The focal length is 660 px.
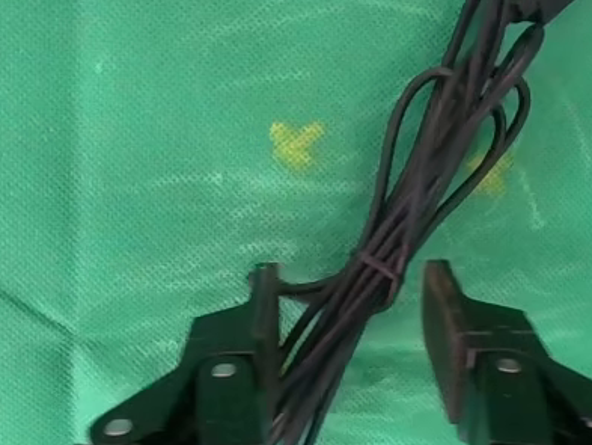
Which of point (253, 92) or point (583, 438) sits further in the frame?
point (253, 92)

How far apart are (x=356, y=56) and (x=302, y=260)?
5.5 centimetres

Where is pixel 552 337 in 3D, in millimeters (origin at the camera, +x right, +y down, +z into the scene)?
(76, 34, 191)

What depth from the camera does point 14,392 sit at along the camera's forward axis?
173mm

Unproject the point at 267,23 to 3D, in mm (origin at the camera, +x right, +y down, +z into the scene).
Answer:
(-7, -49, 168)

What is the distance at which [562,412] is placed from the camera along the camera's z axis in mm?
116

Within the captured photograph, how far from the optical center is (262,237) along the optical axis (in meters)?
0.176

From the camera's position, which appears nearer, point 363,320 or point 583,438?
point 583,438

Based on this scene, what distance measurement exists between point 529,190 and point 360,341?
0.063 metres

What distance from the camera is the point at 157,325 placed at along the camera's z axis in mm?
176

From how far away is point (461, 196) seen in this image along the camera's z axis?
17.5 centimetres

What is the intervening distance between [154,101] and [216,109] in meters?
0.015

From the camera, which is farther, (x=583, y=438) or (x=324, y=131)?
(x=324, y=131)

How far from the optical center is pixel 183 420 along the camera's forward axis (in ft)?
0.390

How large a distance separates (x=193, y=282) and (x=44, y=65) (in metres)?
0.064

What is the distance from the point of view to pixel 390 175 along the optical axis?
177 mm

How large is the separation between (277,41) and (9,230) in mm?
82

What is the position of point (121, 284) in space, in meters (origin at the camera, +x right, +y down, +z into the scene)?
(-0.046, 0.016, 0.173)

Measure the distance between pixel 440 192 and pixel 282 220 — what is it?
4.2cm

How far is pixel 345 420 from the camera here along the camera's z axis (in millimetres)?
187

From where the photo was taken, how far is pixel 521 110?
0.174 metres
